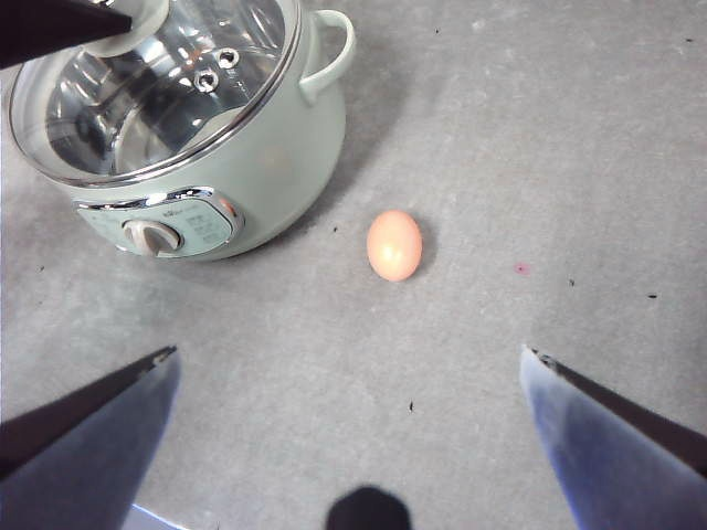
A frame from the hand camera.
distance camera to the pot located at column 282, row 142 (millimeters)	354
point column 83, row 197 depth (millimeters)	343
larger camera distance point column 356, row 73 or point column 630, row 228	point column 356, row 73
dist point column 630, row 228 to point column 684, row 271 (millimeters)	46
